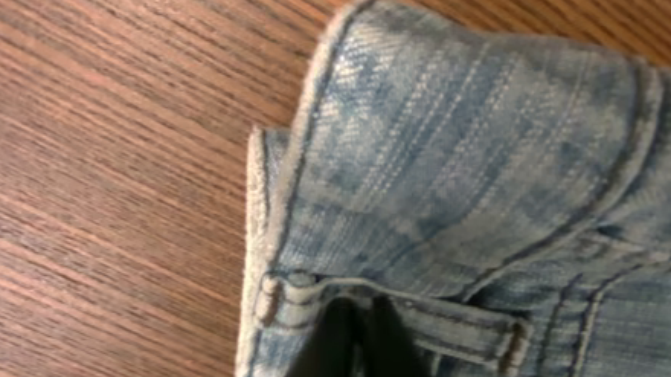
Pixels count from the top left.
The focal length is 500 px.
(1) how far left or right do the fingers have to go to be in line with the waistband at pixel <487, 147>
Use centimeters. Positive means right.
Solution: 2.4
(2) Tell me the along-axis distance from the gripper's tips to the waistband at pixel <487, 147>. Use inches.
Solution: 0.5
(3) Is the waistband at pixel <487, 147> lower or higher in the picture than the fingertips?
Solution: higher
